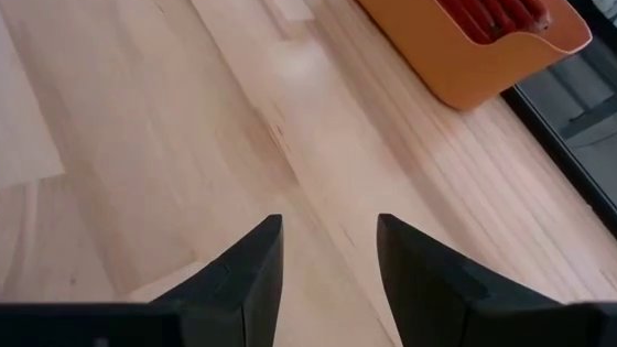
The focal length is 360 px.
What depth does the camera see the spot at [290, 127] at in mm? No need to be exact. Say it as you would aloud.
two hundred ninety-three millimetres
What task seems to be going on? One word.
Unclear
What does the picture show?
A black two-fingered gripper is over a light wooden surface, with an orange container holding red items near the top right.
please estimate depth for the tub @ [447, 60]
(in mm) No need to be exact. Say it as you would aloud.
three hundred eighty-two millimetres
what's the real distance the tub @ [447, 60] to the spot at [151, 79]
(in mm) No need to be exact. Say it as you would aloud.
two hundred ninety-seven millimetres
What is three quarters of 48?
36
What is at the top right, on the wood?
An orange container with red items
